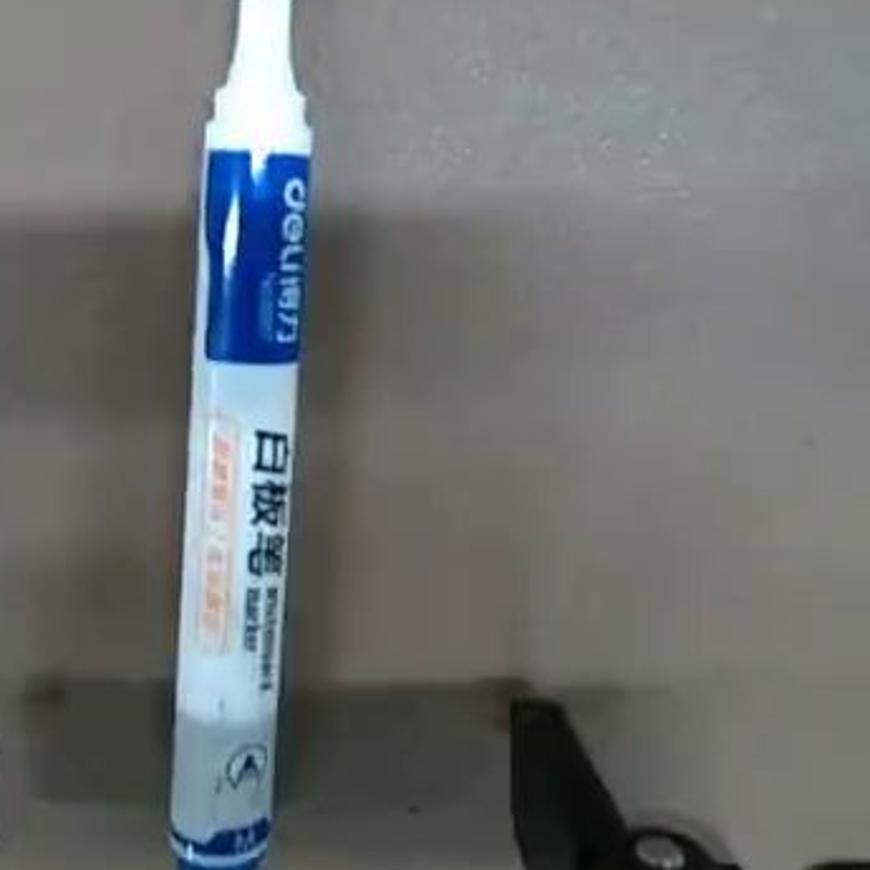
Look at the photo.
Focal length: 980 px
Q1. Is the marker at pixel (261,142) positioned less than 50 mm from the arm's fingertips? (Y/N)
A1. N.

